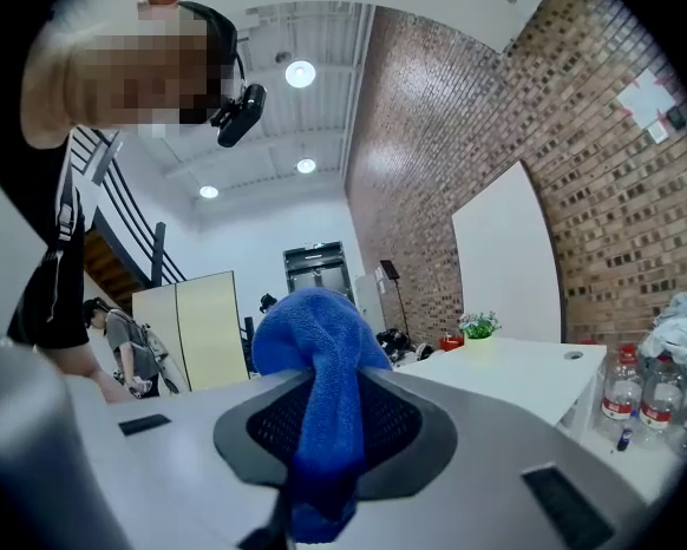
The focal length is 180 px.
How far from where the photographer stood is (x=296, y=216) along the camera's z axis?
5.61 m

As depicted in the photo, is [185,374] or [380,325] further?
[380,325]

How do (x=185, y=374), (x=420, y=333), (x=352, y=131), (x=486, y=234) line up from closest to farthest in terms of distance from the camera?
(x=486, y=234) → (x=185, y=374) → (x=420, y=333) → (x=352, y=131)

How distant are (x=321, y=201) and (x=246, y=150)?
9.259ft

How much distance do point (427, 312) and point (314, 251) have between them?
3.96m

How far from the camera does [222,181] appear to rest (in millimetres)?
4935

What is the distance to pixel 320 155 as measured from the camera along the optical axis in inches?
204.43

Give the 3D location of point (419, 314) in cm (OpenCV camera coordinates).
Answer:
(122.1, 62.7, 268.7)

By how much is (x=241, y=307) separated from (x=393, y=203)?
482.9 centimetres

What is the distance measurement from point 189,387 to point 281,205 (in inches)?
216.84

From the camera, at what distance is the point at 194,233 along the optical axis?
4.84 m

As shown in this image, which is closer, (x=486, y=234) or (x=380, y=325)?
(x=486, y=234)

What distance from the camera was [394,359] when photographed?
2.73 metres

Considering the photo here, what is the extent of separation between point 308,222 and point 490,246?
5.20 meters

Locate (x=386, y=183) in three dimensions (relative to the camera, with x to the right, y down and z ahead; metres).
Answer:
(0.783, -1.662, 3.002)

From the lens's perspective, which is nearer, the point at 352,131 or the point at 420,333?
the point at 420,333

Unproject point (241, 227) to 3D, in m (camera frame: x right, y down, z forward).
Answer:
(-3.349, -1.598, 5.288)

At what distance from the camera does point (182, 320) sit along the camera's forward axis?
1.78 m

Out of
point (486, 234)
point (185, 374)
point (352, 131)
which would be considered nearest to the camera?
point (486, 234)

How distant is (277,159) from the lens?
16.203ft

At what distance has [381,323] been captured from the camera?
14.440 feet

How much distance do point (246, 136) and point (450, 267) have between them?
5.73 meters

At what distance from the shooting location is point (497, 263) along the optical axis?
1137 millimetres
